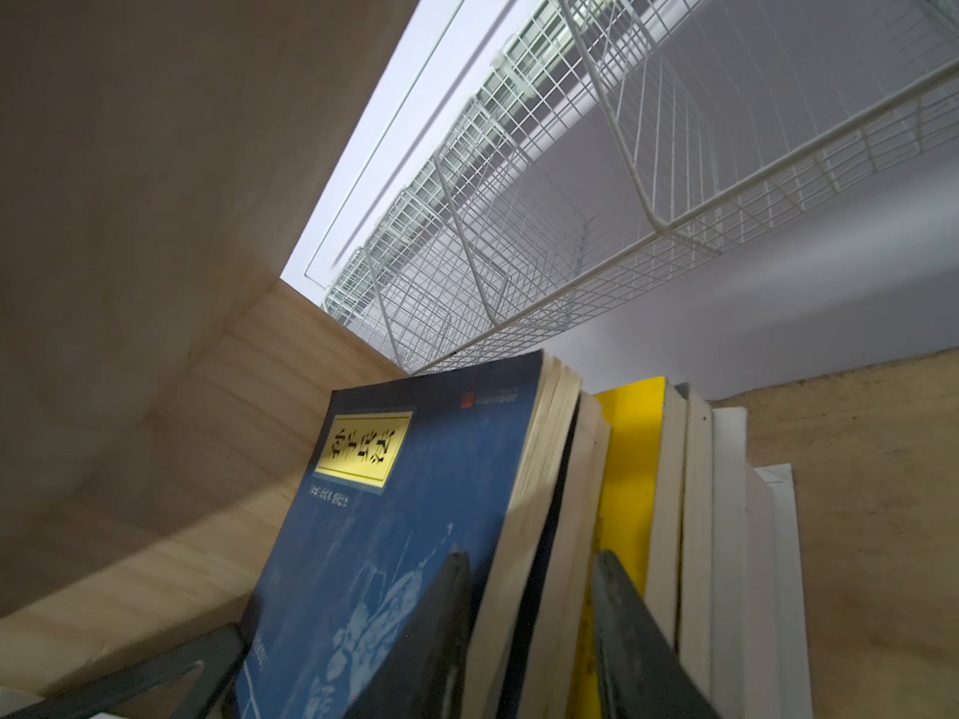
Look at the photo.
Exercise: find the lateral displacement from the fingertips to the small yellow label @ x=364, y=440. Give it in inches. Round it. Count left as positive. 3
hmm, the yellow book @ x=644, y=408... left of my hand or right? right
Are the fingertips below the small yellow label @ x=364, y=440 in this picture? yes
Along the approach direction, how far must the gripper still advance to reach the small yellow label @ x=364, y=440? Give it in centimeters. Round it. 9
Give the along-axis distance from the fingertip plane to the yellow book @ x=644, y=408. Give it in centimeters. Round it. 5
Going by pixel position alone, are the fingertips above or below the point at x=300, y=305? below
